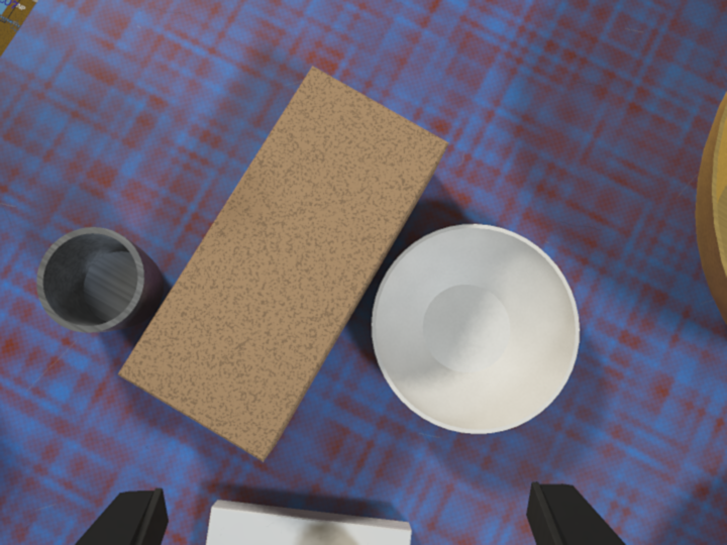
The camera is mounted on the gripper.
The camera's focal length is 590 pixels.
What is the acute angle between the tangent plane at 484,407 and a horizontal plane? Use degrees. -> 41 degrees
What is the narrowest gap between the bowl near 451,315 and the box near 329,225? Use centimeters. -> 0.4 centimetres
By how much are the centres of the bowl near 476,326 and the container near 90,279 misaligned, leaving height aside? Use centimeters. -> 15.0 centimetres
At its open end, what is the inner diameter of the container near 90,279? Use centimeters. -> 3.5 centimetres
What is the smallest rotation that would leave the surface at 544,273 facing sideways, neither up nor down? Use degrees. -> 40 degrees
